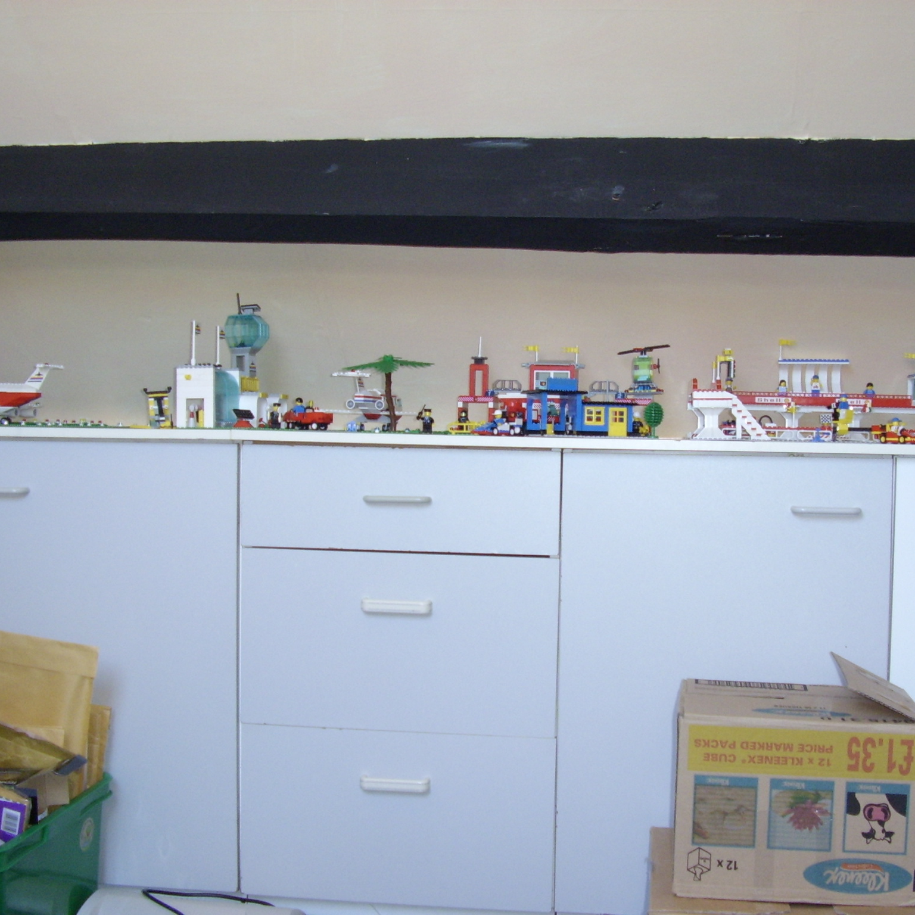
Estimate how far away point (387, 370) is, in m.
1.784
